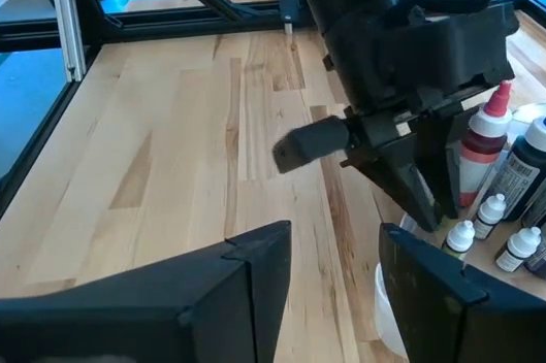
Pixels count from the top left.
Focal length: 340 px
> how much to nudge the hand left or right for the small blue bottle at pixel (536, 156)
It comes to 0.154m to the right.
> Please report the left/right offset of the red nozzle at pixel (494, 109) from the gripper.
Probably 0.122m to the right.
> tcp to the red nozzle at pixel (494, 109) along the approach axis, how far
About 0.143m.
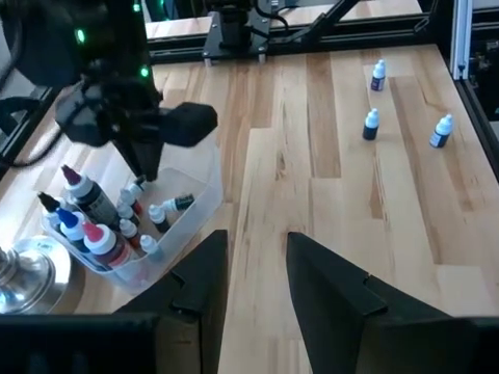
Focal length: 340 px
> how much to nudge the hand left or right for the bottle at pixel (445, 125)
It comes to 0.271m to the right.
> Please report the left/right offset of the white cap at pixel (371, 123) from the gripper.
Probably 0.185m to the right.
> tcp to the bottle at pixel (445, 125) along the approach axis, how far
About 0.350m.
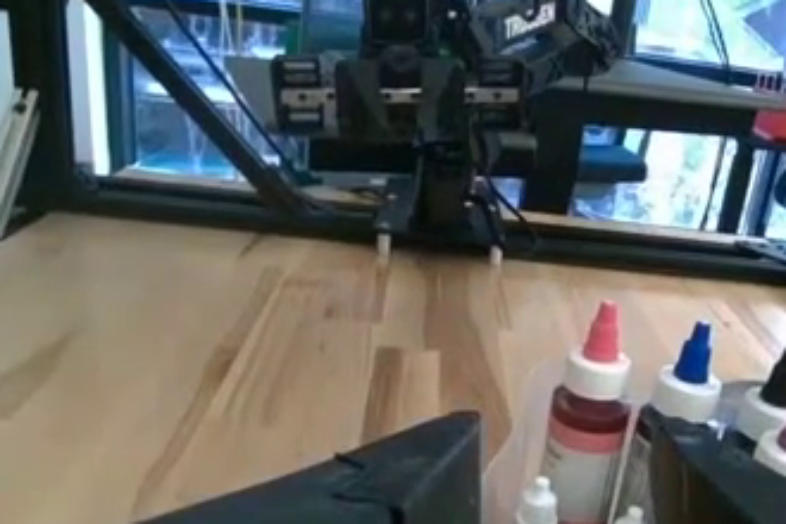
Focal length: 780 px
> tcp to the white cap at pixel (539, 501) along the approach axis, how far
About 0.163m.
